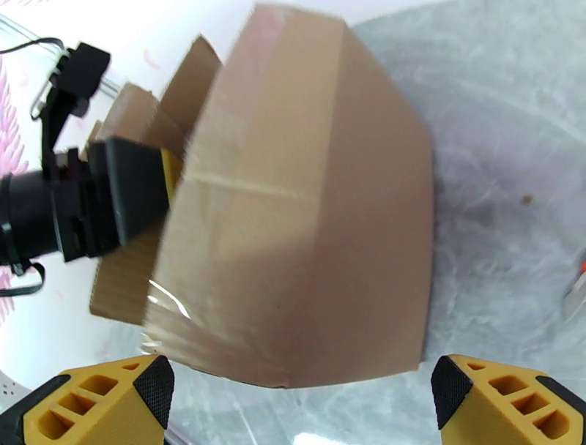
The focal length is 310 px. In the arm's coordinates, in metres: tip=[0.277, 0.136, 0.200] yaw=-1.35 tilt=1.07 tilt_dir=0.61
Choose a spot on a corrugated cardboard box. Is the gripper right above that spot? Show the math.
Corrugated cardboard box: at (294, 219)
Where the gripper would land: (429, 360)
Offset right in the picture ≈ -0.017 m
Offset up in the picture ≈ 0.068 m
Picture right, in the arm's axes = (cos(yaw), sin(yaw)) = (cos(-1.35), sin(-1.35)) = (0.219, -0.976)
Picture up, in the arm's axes = (-sin(yaw), cos(yaw)) = (0.976, 0.219)
Move = offset right × picture right + offset up × picture up = -0.017 × (0.219, -0.976) + 0.068 × (0.976, 0.219) = (0.063, 0.031) m
Goal = tip + move = (0.277, 0.136) + (0.063, 0.031) = (0.340, 0.167) m
Length of the move = √(0.063² + 0.031²) = 0.070 m
Lined up (within 0.02 m)? 0.070 ≥ 0.02, so no
